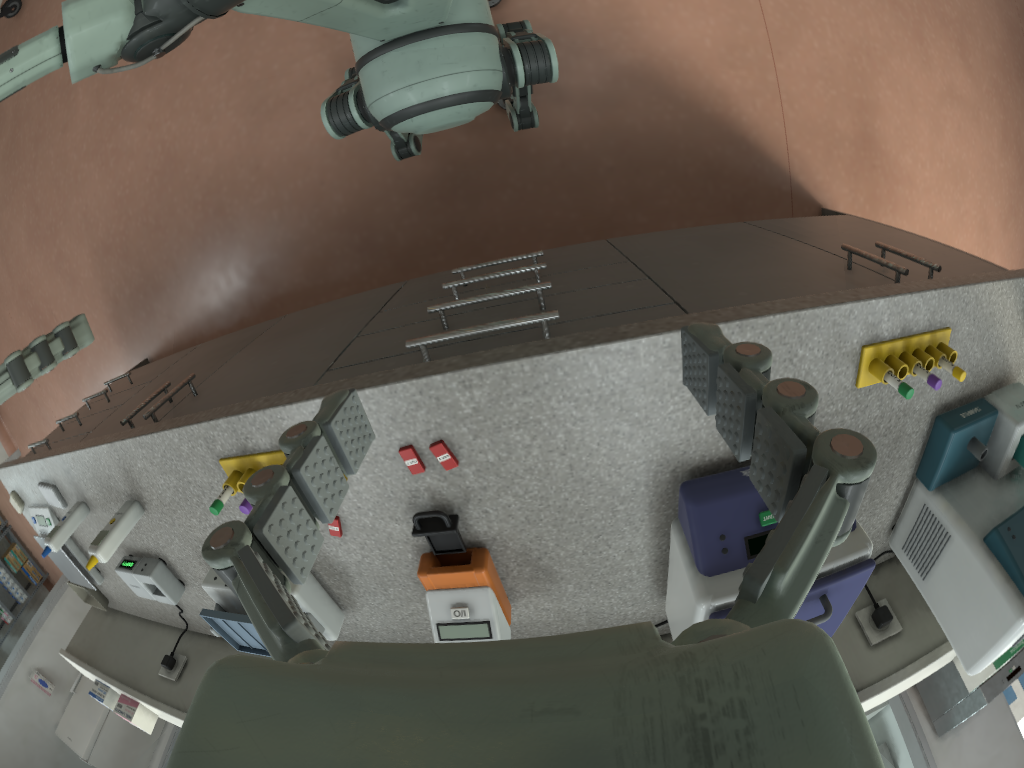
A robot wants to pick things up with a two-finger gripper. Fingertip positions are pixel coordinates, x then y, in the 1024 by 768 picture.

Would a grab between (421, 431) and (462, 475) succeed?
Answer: Yes

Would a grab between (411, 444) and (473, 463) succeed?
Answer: No

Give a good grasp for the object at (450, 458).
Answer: [[429, 459], [459, 447]]

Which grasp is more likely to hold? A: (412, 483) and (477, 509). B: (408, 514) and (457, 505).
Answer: B

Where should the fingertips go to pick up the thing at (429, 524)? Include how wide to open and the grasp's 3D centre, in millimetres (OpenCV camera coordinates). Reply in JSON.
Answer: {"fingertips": [[405, 506], [469, 519]], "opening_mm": 83, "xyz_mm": [-94, 164, 527]}

